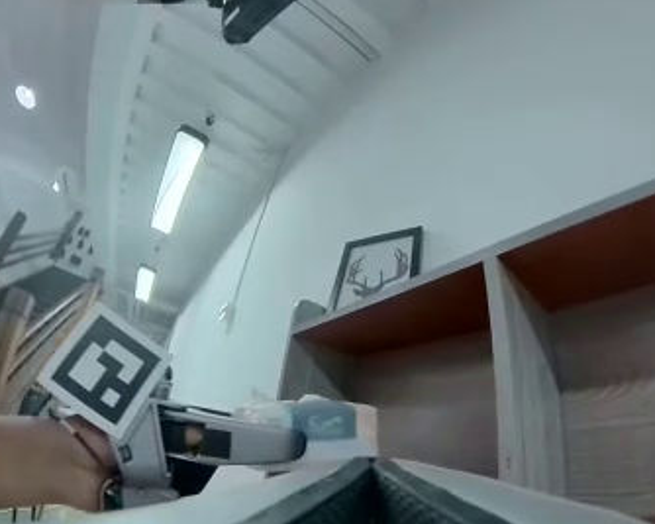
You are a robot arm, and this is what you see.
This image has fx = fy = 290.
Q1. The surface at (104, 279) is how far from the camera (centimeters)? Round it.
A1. 373 centimeters.

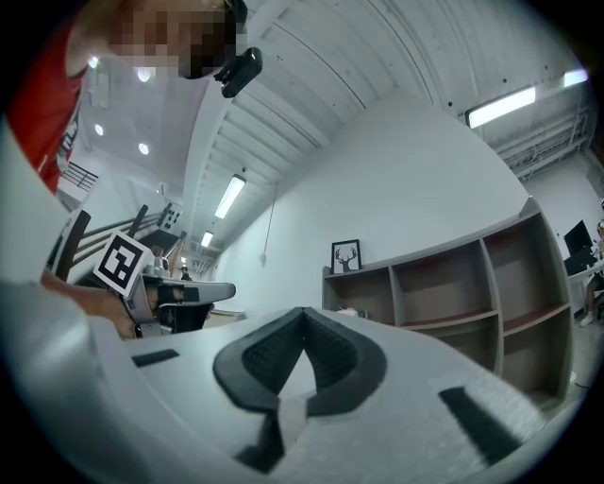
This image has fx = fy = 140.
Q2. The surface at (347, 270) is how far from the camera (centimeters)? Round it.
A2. 67 centimeters.

